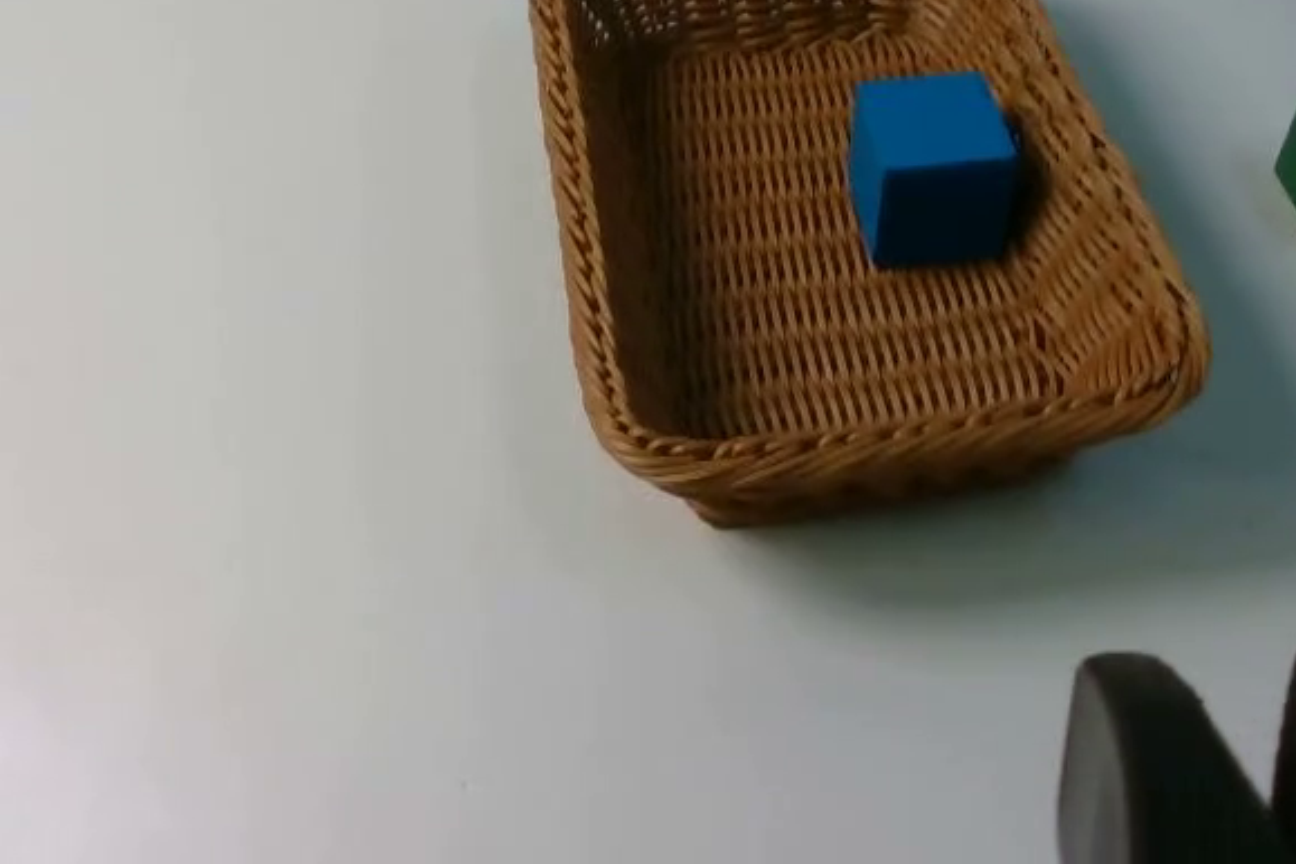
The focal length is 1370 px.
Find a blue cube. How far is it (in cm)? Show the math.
Position in the image: (934, 166)
Opposite edges: (930, 78), (940, 265)
Apparent size = √((940 - 930)² + (265 - 78)²) = 187 px
Real size ≈ 7.1 cm
Distance from the camera = focal length · real size / apparent size = 1370 · 7.1 / 187 = 52.0 cm
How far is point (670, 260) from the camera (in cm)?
53.7
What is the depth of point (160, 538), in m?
0.472
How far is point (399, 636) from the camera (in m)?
0.447
